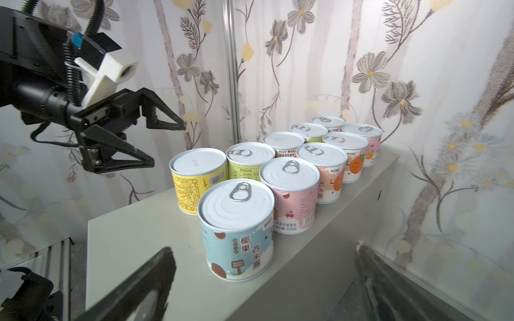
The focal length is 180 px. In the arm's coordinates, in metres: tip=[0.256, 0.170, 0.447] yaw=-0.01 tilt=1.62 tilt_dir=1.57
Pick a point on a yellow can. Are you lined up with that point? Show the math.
Yellow can: pixel (199, 166)
Spot straight below the gripper: (261, 299)
Offset right in the image: about -0.086 m
Offset up in the image: about 0.152 m
Image right, in the arm's axes = (cos(yaw), sin(yaw)) = (cos(-0.01), sin(-0.01)) = (1.000, -0.010)
Image up, in the arm's axes = (-sin(yaw), cos(yaw)) = (0.010, 1.000)
Move = offset right * image right + offset up * image up = -0.086 * (1.000, -0.010) + 0.152 * (0.010, 1.000) = (-0.084, 0.153) m
Goal = tip + move = (0.256, 0.170) + (-0.084, 0.153) = (0.172, 0.323) m
Length of the move = sqrt((-0.084)^2 + 0.153^2) = 0.175 m
Lined up (within 0.02 m)? 0.175 >= 0.02, so no
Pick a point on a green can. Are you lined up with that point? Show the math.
Green can: pixel (247, 155)
Spot straight below the gripper: (261, 299)
Offset right in the image: about -0.023 m
Offset up in the image: about 0.184 m
Image right, in the arm's axes = (cos(yaw), sin(yaw)) = (cos(-0.01), sin(-0.01)) = (1.000, -0.010)
Image up, in the arm's axes = (-sin(yaw), cos(yaw)) = (0.010, 1.000)
Move = offset right * image right + offset up * image up = -0.023 * (1.000, -0.010) + 0.184 * (0.010, 1.000) = (-0.021, 0.184) m
Goal = tip + move = (0.256, 0.170) + (-0.021, 0.184) = (0.235, 0.354) m
Length of the move = sqrt((-0.021)^2 + 0.184^2) = 0.185 m
Lined up (within 0.02 m)? 0.185 >= 0.02, so no
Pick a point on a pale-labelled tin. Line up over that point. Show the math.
Pale-labelled tin: pixel (236, 205)
Spot straight below the gripper: (261, 299)
Offset right in the image: about -0.025 m
Offset up in the image: about 0.079 m
Image right, in the arm's axes = (cos(yaw), sin(yaw)) = (cos(-0.01), sin(-0.01)) = (1.000, -0.010)
Image up, in the arm's axes = (-sin(yaw), cos(yaw)) = (0.010, 1.000)
Move = offset right * image right + offset up * image up = -0.025 * (1.000, -0.010) + 0.079 * (0.010, 1.000) = (-0.024, 0.079) m
Goal = tip + move = (0.256, 0.170) + (-0.024, 0.079) = (0.232, 0.249) m
Length of the move = sqrt((-0.024)^2 + 0.079^2) = 0.083 m
Lined up before the move (within 0.02 m)? 0.083 >= 0.02, so no
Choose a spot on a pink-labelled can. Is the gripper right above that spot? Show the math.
Pink-labelled can: pixel (290, 175)
Spot straight below the gripper: (261, 299)
Offset right in the image: about 0.035 m
Offset up in the image: about 0.131 m
Image right, in the arm's axes = (cos(yaw), sin(yaw)) = (cos(-0.01), sin(-0.01)) = (1.000, -0.010)
Image up, in the arm's axes = (-sin(yaw), cos(yaw)) = (0.010, 1.000)
Move = offset right * image right + offset up * image up = 0.035 * (1.000, -0.010) + 0.131 * (0.010, 1.000) = (0.036, 0.131) m
Goal = tip + move = (0.256, 0.170) + (0.036, 0.131) = (0.292, 0.301) m
Length of the move = sqrt(0.036^2 + 0.131^2) = 0.136 m
Lined up (within 0.02 m)? 0.136 >= 0.02, so no
